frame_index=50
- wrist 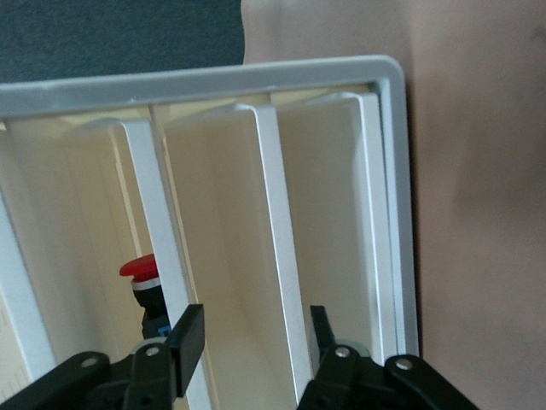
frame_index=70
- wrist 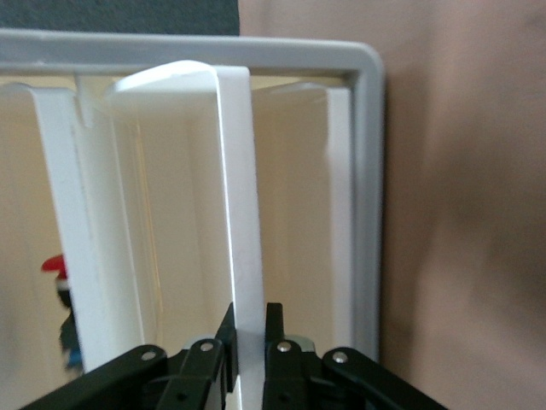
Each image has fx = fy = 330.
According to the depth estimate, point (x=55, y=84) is 14.1 cm from the camera.
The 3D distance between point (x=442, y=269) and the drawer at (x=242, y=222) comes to 9.4 cm.
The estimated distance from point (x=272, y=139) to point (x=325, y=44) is 9.5 cm.
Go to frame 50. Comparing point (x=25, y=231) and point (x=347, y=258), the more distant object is point (x=347, y=258).
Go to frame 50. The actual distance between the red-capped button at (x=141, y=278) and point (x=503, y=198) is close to 21.2 cm.
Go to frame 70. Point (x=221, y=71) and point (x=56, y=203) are 9.5 cm apart.
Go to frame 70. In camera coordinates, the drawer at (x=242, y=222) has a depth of 12.0 cm.
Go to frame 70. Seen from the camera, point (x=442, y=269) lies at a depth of 14.8 cm.
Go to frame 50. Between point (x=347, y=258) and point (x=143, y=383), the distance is 16.5 cm.
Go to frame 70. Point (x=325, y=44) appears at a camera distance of 15.8 cm.
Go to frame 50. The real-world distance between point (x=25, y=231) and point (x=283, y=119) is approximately 15.2 cm.
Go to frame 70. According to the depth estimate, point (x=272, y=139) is 24.5 cm from the camera.
